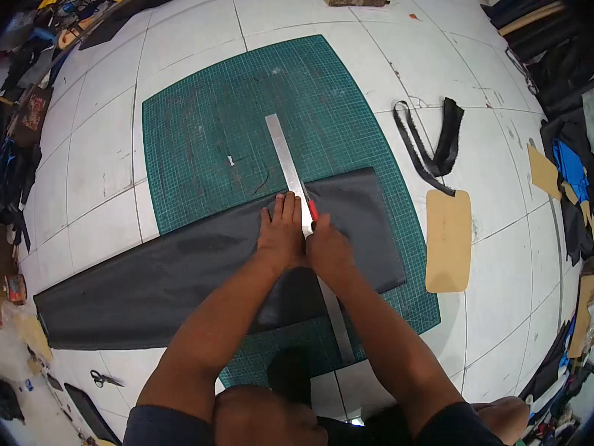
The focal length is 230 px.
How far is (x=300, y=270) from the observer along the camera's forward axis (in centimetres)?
47.0

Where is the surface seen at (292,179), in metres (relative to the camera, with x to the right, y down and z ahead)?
(-0.010, -0.094, 0.490)

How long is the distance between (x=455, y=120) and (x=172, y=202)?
0.786 metres

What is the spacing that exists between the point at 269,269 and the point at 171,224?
1.044 feet

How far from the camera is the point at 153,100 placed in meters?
0.517

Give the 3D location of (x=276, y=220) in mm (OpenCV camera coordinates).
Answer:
(-40, -5, 434)

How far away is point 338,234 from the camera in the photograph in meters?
0.393

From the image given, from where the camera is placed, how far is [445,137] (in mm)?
487

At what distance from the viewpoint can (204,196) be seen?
1.627ft

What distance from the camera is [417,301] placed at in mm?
472

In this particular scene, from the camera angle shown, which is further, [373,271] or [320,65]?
[320,65]

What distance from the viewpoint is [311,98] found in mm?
507

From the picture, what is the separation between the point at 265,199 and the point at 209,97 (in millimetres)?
330

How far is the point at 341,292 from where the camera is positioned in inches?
13.27

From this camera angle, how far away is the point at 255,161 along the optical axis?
1.634 feet

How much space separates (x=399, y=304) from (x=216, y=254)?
1.428ft

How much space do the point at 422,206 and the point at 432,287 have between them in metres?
0.202

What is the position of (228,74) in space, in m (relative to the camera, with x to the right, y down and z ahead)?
(-0.188, -0.414, 0.517)

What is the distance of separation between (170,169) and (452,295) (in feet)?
2.609
